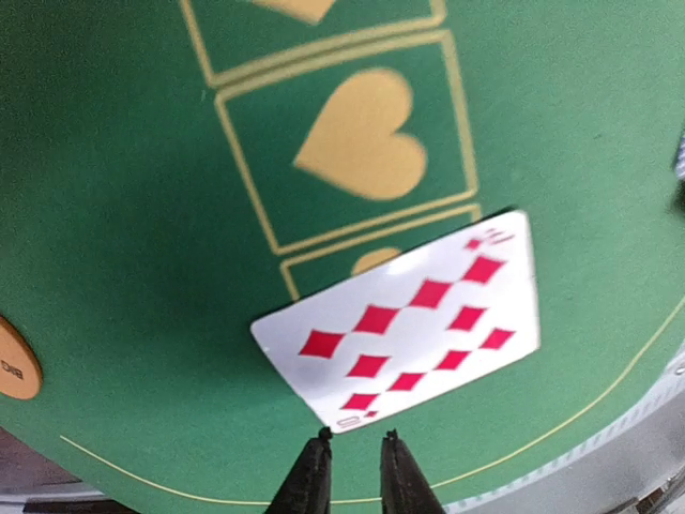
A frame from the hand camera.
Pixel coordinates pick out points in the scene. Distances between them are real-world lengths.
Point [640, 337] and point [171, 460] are 0.23 m apart.
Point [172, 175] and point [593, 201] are 0.12 m apart.
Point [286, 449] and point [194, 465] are 0.05 m apart.
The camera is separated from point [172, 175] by 0.08 m.
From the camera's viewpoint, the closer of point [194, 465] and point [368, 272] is point [368, 272].
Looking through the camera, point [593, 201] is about 0.10 m away.
